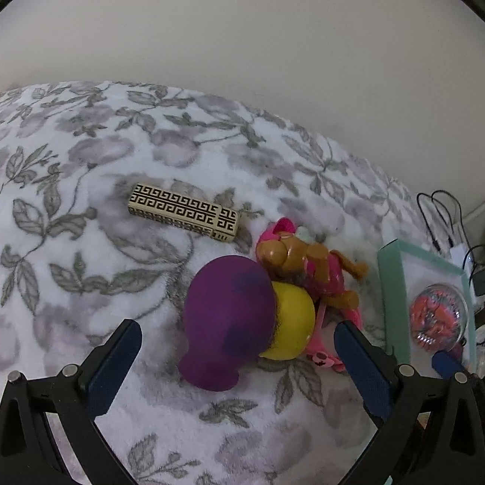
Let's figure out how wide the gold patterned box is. Something like 2.2 cm.
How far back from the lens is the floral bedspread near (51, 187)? Looks like 14.3 cm.
